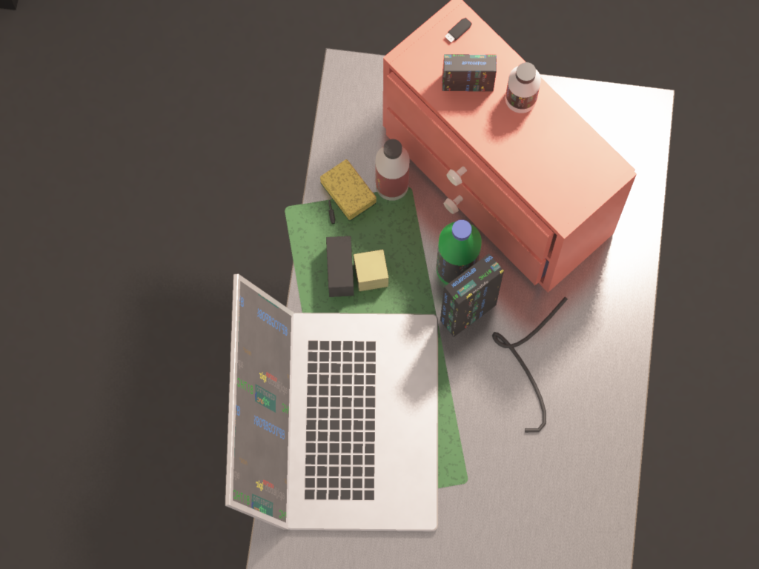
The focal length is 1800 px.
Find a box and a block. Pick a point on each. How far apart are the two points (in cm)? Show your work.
Box: pixel (469, 72), depth ≈ 272.6 cm
Block: pixel (370, 270), depth ≈ 294.7 cm
Difference across the image ≈ 33.5 cm
Depth difference = 294.7 - 272.6 = 22.1 cm
Straight-line distance = sqrt(difference across the image^2 + depth difference^2) = sqrt(33.5^2 + 22.1^2) = 40.1 cm
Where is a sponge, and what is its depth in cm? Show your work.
Location: (347, 190)
Edge pixels: (332, 168), (364, 211)
Apparent size = sqrt((364 - 332)^2 + (211 - 168)^2) = 54 px
True size ≈ 9.3 cm
Distance = focal length * true size / apparent size = 1800 * 9.3 / 54 = 310.0 cm
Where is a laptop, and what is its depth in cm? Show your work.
Location: (332, 417)
Edge pixels: (330, 530), (338, 313)
Apparent size = sqrt((338 - 330)^2 + (530 - 313)^2) = 217 px
True size ≈ 35.7 cm
Distance = focal length * true size / apparent size = 1800 * 35.7 / 217 = 296.1 cm
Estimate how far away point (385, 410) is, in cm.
291.5
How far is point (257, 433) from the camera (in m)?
2.779
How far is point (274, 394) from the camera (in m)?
2.856
